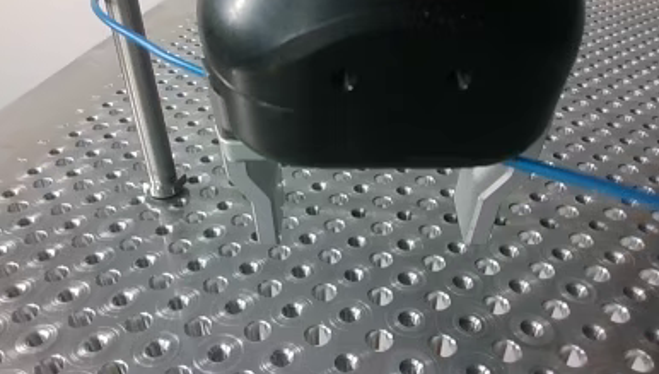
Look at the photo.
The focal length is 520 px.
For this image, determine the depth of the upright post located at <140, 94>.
Approximately 21.3 cm
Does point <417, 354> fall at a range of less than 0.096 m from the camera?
No
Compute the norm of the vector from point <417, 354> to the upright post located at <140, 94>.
Approximately 14.7 cm
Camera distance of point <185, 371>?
Approximately 15.7 cm
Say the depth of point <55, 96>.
Approximately 33.6 cm
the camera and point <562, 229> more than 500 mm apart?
No
